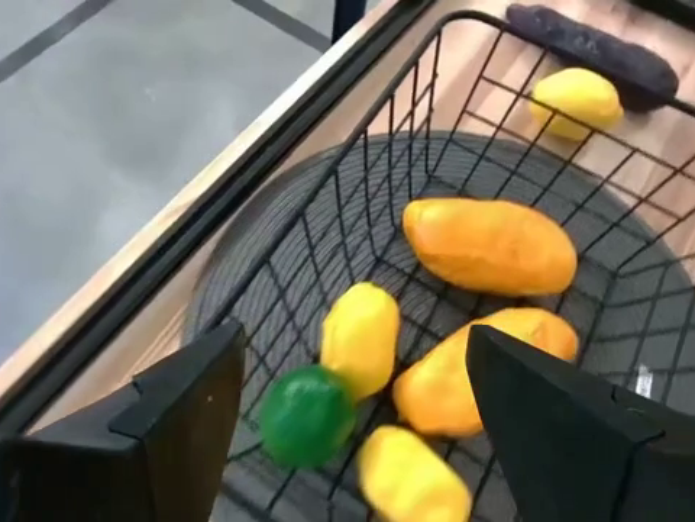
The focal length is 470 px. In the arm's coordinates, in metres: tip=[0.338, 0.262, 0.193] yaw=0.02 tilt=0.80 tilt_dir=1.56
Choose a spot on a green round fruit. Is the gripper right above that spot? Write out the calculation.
Green round fruit: pixel (307, 415)
Spot straight below the gripper: (337, 426)
Error right in the image ≈ -0.016 m
Error up in the image ≈ 0.004 m
Image right, in the arm's axes = (cos(yaw), sin(yaw)) = (cos(0.02), sin(0.02)) = (1.000, 0.020)
Image up, in the arm's axes = (-sin(yaw), cos(yaw)) = (-0.020, 1.000)
Move = error right × image right + error up × image up = -0.016 × (1.000, 0.020) + 0.004 × (-0.020, 1.000) = (-0.016, 0.004) m
Goal = tip + move = (0.338, 0.262) + (-0.016, 0.004) = (0.322, 0.266) m
Length of the move = √((-0.016)² + 0.004²) = 0.016 m
Lined up (within 0.02 m)? 0.016 < 0.02, so yes
